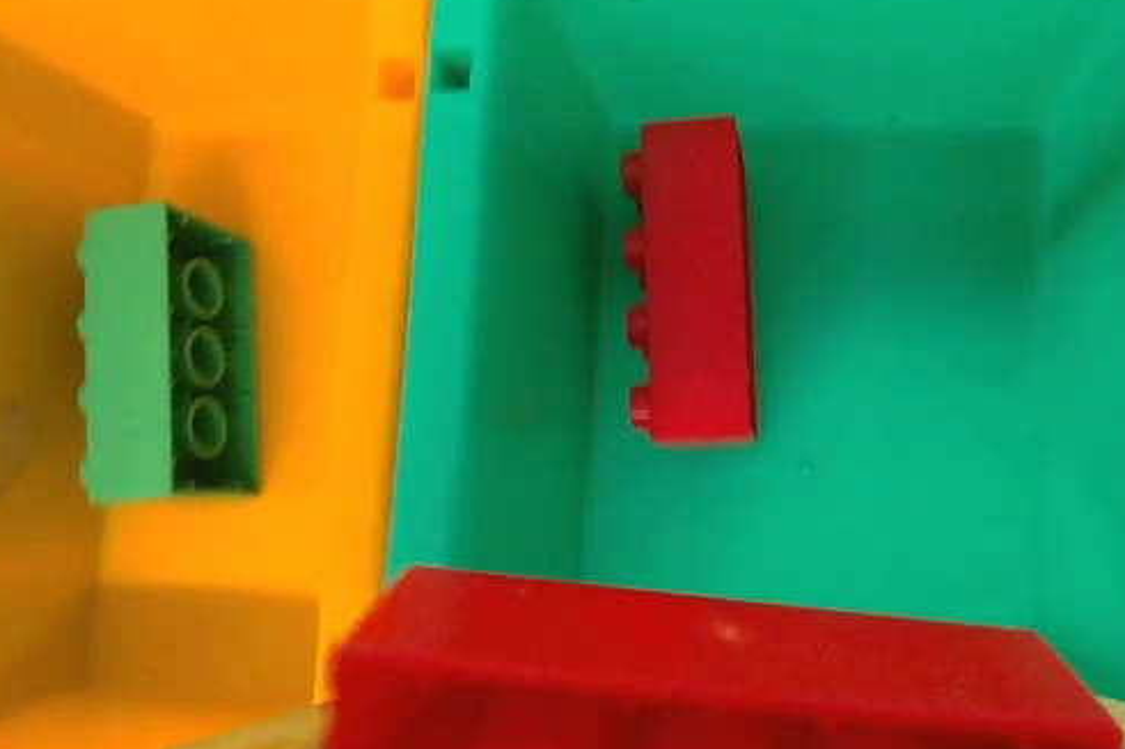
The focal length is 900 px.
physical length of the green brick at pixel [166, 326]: 2.4 inches
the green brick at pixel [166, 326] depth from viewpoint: 7.3 inches
